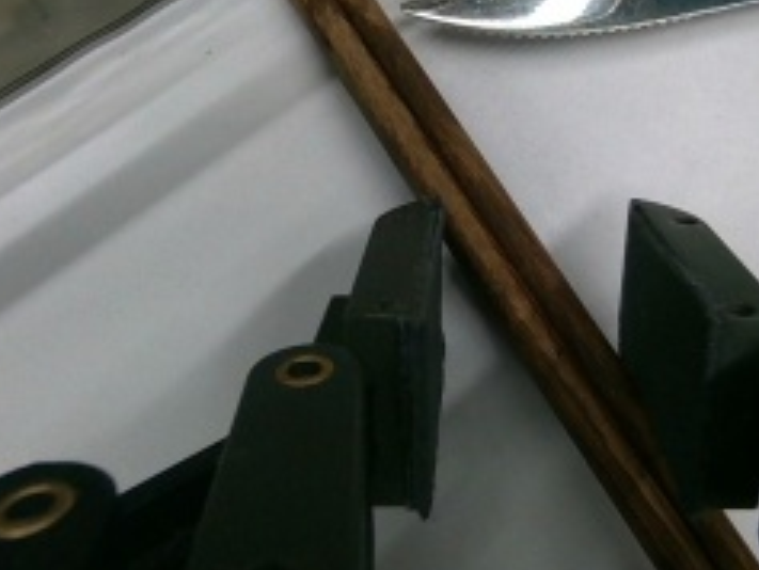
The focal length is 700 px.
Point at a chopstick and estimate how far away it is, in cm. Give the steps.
Position in the image: (565, 350)
Edges: (485, 290), (543, 250)
Size in the image = √((543 − 485)² + (290 − 250)²) = 70 px
Real size ≈ 1.1 cm
Distance = focal length × real size ÷ size in the image = 700 × 1.1 ÷ 70 = 11.0 cm
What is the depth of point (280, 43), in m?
0.128
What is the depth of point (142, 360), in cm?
10.8
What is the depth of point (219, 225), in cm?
11.6
